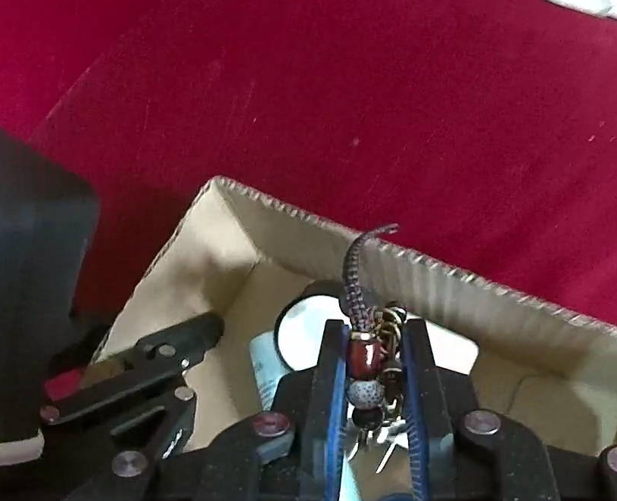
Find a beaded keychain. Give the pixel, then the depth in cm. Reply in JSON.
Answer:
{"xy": [369, 362], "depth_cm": 11.2}

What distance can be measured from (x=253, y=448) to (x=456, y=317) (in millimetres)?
123

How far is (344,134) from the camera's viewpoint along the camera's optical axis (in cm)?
27.2

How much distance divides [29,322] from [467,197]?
0.692 ft

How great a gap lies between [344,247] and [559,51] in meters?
0.223

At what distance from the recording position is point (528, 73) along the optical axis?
260mm

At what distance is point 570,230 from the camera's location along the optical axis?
21.0cm

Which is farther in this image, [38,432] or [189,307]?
[189,307]

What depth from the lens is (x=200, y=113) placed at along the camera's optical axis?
12.29 inches

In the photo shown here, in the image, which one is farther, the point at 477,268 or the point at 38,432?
the point at 477,268

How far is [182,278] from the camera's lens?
19.8 centimetres

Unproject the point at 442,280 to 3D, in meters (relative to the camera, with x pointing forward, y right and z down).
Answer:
(0.156, 0.046, 0.011)

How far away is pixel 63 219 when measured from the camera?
0.278 ft

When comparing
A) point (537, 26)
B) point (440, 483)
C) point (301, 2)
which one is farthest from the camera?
point (301, 2)

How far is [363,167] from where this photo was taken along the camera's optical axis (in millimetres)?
258

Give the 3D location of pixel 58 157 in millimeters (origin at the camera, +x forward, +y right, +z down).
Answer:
(338, -208, -70)

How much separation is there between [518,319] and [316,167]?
6.00 inches

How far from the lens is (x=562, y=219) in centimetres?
21.4
